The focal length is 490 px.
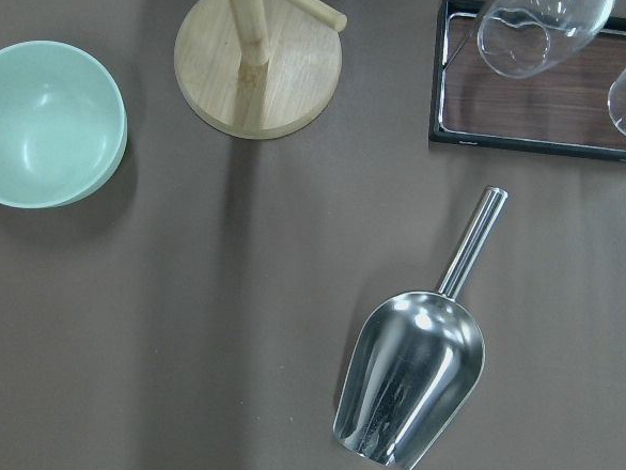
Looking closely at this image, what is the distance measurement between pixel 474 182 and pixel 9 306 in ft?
1.36

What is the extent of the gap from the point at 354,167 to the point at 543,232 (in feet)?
0.58

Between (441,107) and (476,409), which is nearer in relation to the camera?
(476,409)

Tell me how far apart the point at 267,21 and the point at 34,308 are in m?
0.32

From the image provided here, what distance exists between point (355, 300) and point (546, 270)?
170 mm

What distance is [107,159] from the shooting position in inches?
16.40

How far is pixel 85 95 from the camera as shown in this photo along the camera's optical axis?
42.1 cm

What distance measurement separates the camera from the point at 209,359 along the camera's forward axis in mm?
413

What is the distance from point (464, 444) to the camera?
0.41m

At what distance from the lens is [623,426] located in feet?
1.36

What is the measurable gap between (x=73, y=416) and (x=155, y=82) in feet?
0.96

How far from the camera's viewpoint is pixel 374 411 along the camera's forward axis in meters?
0.39

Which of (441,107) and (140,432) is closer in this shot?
(140,432)

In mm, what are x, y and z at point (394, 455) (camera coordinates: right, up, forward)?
(65, -175, 392)

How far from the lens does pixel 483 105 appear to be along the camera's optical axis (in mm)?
447

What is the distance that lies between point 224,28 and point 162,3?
6.8 centimetres

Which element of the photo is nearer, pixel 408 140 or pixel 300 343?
pixel 300 343

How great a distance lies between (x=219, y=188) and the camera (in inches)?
17.10

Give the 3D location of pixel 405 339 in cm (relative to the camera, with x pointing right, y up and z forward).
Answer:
(7.4, -8.3, 39.5)

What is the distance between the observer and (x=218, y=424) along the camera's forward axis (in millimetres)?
406

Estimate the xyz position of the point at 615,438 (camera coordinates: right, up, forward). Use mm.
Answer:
(254, -171, 414)
